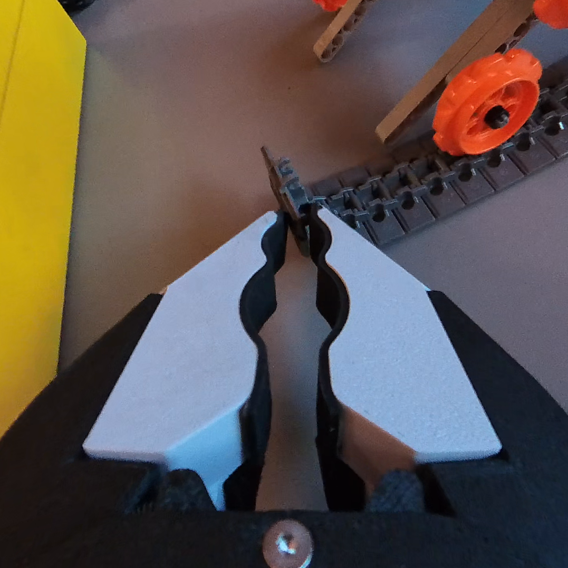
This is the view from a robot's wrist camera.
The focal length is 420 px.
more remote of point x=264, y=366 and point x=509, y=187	point x=509, y=187
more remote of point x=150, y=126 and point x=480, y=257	point x=150, y=126
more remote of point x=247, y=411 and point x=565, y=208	point x=565, y=208
